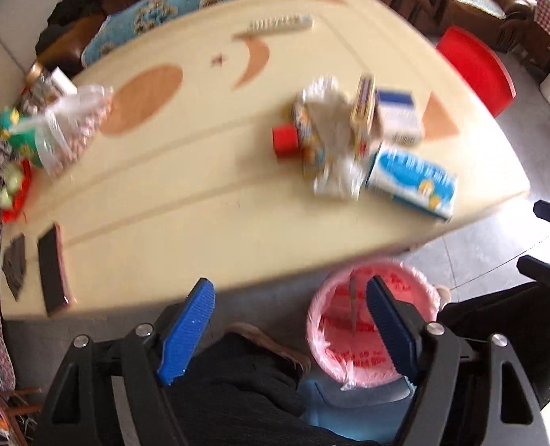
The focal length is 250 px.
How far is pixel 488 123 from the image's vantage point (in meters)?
0.277

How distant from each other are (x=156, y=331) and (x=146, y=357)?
0.048 ft

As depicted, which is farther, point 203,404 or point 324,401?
point 324,401

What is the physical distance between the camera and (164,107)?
36.5cm

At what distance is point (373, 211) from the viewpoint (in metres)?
0.265

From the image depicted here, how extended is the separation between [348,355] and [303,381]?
202 millimetres

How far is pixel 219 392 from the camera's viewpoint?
0.249m

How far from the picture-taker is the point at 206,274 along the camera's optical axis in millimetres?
270

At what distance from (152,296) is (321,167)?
0.257m

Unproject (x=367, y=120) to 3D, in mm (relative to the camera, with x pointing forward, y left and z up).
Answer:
(226, -95, 107)

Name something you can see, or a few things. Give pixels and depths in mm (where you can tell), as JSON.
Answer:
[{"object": "cream table", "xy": [173, 186], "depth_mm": 311}, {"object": "pink-lined bin", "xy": [368, 322]}]

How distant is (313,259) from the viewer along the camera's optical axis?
259 millimetres

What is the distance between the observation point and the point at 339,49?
0.358 m

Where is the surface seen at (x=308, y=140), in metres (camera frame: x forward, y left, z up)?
(0.267, -0.038, 0.094)

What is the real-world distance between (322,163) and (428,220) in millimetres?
146

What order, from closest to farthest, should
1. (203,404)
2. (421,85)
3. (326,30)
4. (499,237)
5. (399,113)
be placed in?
(203,404) → (399,113) → (421,85) → (326,30) → (499,237)

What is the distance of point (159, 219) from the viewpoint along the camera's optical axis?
299 mm

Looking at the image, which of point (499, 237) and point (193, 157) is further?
point (499, 237)
